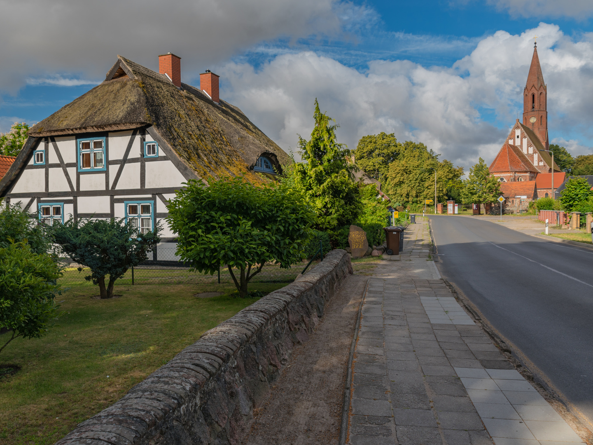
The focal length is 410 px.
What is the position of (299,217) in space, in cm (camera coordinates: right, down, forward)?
(7, -12, 948)

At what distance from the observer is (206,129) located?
65.9ft

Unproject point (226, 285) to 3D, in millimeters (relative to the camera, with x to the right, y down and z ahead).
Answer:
(-2046, 1843, 12071)

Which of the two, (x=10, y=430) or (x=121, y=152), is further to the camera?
(x=121, y=152)

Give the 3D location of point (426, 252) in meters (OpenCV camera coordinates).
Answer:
(6.07, 1.40, 19.37)

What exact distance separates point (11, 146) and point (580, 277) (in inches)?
1488

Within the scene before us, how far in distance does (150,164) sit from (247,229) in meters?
10.6

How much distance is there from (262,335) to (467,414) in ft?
7.19

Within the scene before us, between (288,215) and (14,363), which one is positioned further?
(288,215)

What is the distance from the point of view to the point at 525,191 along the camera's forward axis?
7745 centimetres

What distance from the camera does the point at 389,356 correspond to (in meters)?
5.42

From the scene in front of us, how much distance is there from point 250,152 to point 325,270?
1303cm

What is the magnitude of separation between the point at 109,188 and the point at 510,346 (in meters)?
16.9

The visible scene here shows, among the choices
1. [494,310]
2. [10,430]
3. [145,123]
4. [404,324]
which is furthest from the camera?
[145,123]

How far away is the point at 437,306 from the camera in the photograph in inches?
337

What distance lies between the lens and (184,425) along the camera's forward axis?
2759 millimetres

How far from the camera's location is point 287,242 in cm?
926

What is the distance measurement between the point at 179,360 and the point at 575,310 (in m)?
8.28

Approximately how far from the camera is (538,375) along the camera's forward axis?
5140 millimetres

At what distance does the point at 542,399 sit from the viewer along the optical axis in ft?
13.9

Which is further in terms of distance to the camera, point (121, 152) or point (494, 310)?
point (121, 152)

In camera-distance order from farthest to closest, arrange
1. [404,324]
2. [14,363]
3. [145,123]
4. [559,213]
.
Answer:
[559,213], [145,123], [404,324], [14,363]

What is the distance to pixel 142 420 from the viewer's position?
2.41m
